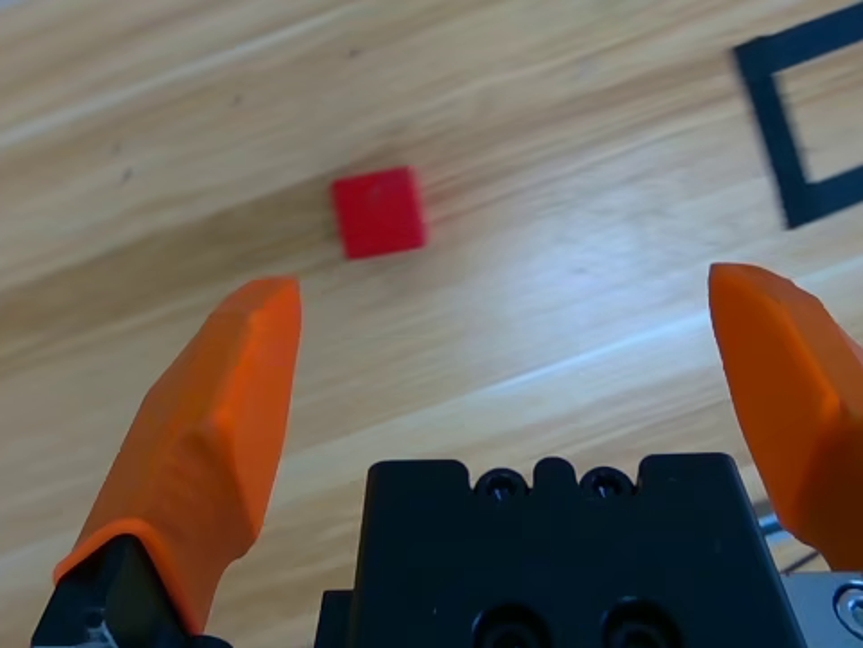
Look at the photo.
The breadth of the red cube is about 41mm.
